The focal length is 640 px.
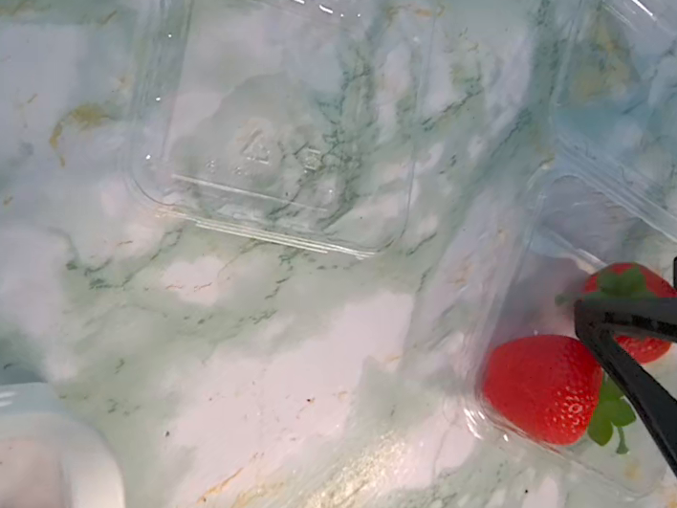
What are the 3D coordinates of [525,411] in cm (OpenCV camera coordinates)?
(7.2, 5.8, 26.3)

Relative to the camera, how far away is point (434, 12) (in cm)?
26.9

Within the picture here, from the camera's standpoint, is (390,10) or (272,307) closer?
(272,307)

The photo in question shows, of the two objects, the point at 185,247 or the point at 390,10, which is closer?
the point at 185,247

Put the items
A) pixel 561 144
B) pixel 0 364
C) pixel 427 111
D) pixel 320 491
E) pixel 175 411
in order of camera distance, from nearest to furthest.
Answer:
pixel 0 364
pixel 175 411
pixel 320 491
pixel 427 111
pixel 561 144

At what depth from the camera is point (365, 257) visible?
256mm

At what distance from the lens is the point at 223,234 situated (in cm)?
23.2

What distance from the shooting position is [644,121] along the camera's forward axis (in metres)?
0.316

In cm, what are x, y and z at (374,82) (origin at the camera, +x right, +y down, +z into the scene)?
(1.4, -6.4, 25.8)

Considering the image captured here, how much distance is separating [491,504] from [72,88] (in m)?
0.225

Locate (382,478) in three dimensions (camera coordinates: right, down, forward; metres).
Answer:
(0.016, 0.082, 0.257)

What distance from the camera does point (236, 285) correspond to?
234 millimetres

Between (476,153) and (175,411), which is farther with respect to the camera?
(476,153)

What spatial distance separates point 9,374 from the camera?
7.91 inches

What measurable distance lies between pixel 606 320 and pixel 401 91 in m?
0.112

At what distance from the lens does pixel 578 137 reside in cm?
30.0

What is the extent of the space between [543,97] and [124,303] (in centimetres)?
19.7

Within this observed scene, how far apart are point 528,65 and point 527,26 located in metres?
0.016

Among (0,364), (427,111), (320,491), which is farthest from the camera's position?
(427,111)

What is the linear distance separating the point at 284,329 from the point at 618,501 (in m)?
0.176

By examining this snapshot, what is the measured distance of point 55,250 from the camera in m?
0.207

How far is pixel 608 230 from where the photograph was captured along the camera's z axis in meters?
0.307

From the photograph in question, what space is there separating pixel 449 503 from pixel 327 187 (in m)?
0.130
